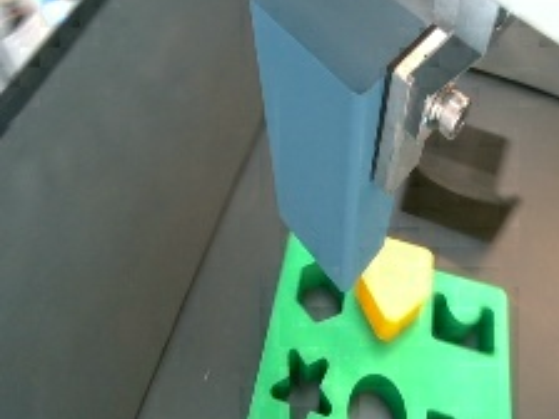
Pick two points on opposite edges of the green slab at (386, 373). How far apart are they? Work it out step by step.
Actual size ≈ 23.1 cm
Edges: (261, 370), (508, 377)
Size in the image = √((508 - 261)² + (377 - 370)²) = 247 px
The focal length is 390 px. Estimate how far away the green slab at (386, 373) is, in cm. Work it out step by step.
Depth = focal length · actual size / size in the image = 390 · 23.1 / 247 = 36.5 cm
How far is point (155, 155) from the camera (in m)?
0.431
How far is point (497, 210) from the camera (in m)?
0.439
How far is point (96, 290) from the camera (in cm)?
37.1
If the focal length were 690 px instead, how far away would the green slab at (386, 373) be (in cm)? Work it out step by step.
Depth = focal length · actual size / size in the image = 690 · 23.1 / 247 = 64.5 cm
